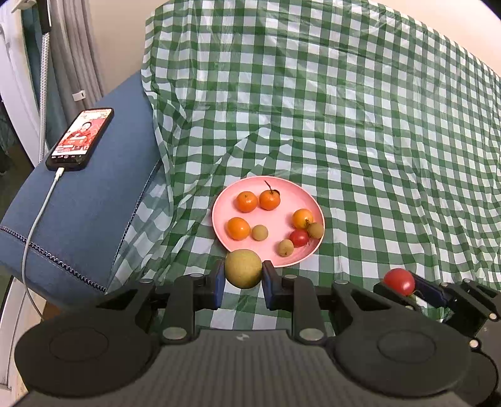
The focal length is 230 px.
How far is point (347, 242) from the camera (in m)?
0.40
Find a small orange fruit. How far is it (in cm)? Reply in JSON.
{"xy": [237, 228], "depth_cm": 37.6}
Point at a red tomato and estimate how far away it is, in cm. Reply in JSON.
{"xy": [397, 279], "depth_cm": 16.2}
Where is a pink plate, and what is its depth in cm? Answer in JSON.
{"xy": [294, 198], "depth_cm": 44.6}
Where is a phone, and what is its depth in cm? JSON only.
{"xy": [72, 153], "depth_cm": 26.9}
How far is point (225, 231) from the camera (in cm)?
39.3
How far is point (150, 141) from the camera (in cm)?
40.8
